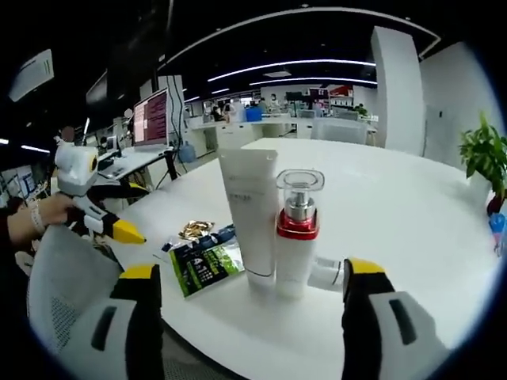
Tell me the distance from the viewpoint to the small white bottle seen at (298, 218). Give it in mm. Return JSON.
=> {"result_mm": 131}
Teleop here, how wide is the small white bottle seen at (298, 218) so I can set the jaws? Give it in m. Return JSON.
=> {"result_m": 0.035}
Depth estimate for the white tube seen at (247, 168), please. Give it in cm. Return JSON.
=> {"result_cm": 14.1}
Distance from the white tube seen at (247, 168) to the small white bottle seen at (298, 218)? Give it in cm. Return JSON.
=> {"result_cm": 5.9}
